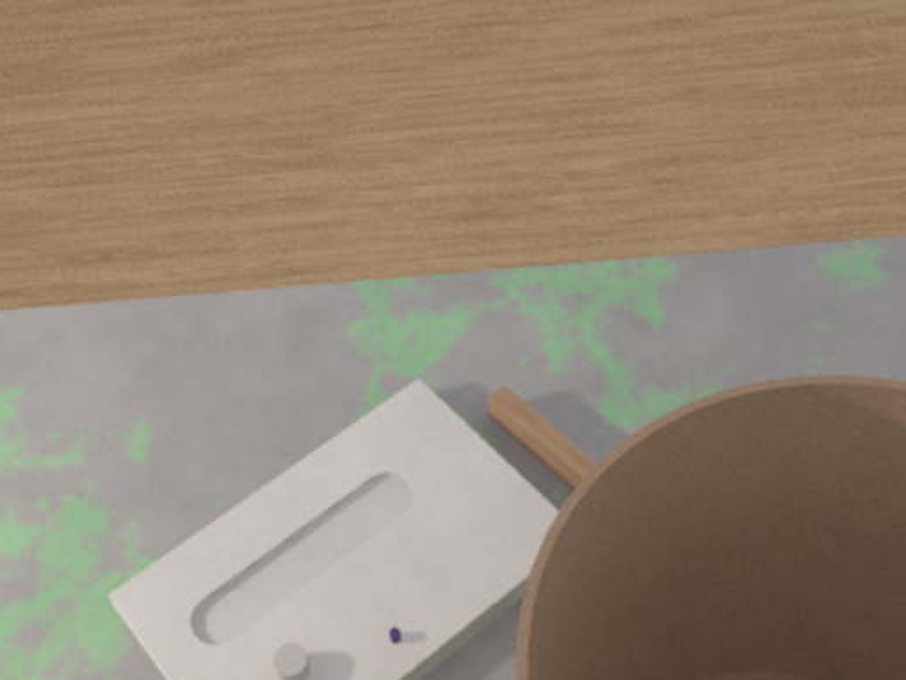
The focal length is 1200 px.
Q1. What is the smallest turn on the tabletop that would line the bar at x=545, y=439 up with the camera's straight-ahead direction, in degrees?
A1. 40°.

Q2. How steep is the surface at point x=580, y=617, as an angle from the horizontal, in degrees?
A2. 81°.

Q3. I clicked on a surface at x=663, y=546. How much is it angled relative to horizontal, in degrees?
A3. 81°.

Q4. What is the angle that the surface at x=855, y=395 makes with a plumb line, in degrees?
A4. 6°.

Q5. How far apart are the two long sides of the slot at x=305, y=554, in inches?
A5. 1 inch.

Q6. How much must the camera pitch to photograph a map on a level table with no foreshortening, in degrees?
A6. 38°.

